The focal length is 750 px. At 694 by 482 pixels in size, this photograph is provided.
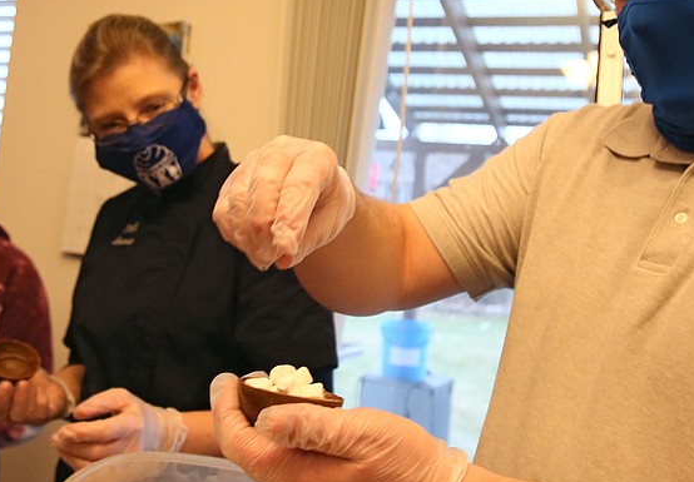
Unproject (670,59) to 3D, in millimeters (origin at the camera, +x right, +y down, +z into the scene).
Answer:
(436, -244, 971)

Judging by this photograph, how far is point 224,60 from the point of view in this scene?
243 centimetres

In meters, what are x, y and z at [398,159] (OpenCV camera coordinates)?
(0.16, -0.25, 2.29)

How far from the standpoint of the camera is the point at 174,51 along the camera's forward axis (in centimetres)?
167

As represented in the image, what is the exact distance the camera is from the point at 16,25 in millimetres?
2876

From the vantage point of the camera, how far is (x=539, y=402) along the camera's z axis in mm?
998

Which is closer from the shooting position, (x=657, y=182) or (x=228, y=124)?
(x=657, y=182)

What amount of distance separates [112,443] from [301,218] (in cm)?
60

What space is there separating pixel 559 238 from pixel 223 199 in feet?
1.57

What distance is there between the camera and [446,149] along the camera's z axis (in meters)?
2.29

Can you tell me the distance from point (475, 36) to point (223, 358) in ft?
4.39

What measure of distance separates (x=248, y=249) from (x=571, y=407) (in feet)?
1.53

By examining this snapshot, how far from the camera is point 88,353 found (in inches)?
68.1

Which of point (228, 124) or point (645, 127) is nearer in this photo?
point (645, 127)

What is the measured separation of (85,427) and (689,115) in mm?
1054

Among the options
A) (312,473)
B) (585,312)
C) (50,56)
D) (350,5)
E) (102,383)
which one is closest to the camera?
(312,473)

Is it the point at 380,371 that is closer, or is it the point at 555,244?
the point at 555,244

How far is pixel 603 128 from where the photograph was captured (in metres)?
1.16

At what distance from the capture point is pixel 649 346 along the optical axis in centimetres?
88

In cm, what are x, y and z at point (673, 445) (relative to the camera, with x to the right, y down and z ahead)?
(38, 24, 84)

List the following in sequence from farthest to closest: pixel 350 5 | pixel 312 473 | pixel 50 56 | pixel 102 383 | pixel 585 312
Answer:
pixel 50 56, pixel 350 5, pixel 102 383, pixel 585 312, pixel 312 473

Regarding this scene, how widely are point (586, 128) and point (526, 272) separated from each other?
0.90ft

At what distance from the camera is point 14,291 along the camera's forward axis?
194 centimetres
